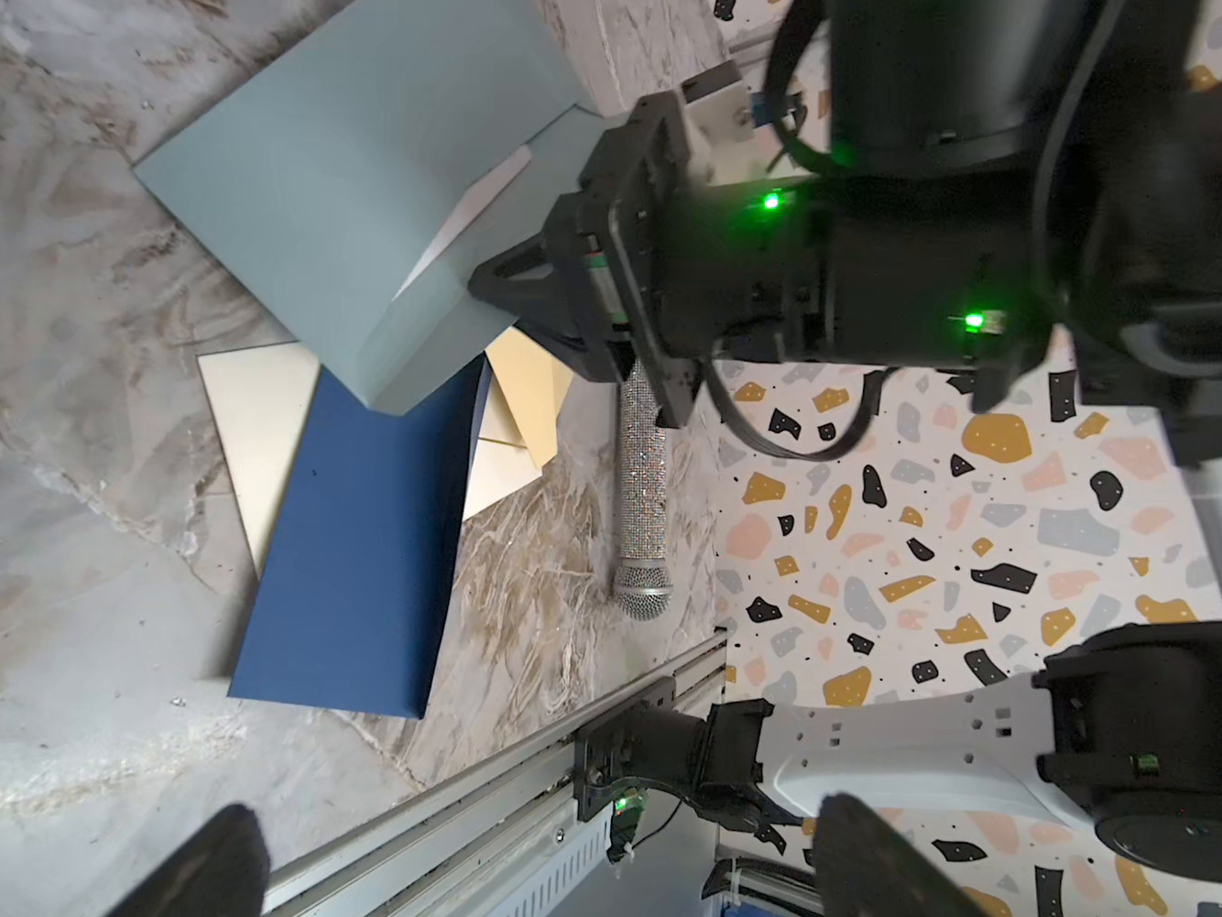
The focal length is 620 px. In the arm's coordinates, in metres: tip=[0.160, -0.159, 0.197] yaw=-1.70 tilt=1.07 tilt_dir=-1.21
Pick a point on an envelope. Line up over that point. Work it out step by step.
Envelope: at (338, 195)
Where the gripper would land: (33, 640)
Error right in the image: about 0.097 m
Error up in the image: about 0.155 m
Image right, in the arm's axes = (cos(yaw), sin(yaw)) = (cos(-1.70), sin(-1.70)) = (-0.129, -0.992)
Image up, in the arm's axes = (-sin(yaw), cos(yaw)) = (0.992, -0.129)
Move = error right * image right + error up * image up = 0.097 * (-0.129, -0.992) + 0.155 * (0.992, -0.129) = (0.141, -0.116) m
New position = tip + move = (0.160, -0.159) + (0.141, -0.116) = (0.301, -0.275) m
Length of the move = sqrt(0.141^2 + (-0.116)^2) = 0.183 m
Lined up before moving (within 0.02 m)? 0.183 >= 0.02, so no
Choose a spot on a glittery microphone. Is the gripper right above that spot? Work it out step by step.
Glittery microphone: at (642, 499)
Where the gripper would land: (33, 640)
Error right in the image: about 0.405 m
Error up in the image: about 0.018 m
Image right, in the arm's axes = (cos(yaw), sin(yaw)) = (cos(-1.70), sin(-1.70)) = (-0.129, -0.992)
Image up, in the arm's axes = (-sin(yaw), cos(yaw)) = (0.992, -0.129)
Move = error right * image right + error up * image up = 0.405 * (-0.129, -0.992) + 0.018 * (0.992, -0.129) = (-0.034, -0.404) m
New position = tip + move = (0.160, -0.159) + (-0.034, -0.404) = (0.126, -0.563) m
Length of the move = sqrt((-0.034)^2 + (-0.404)^2) = 0.405 m
Lined up (within 0.02 m)? 0.405 >= 0.02, so no
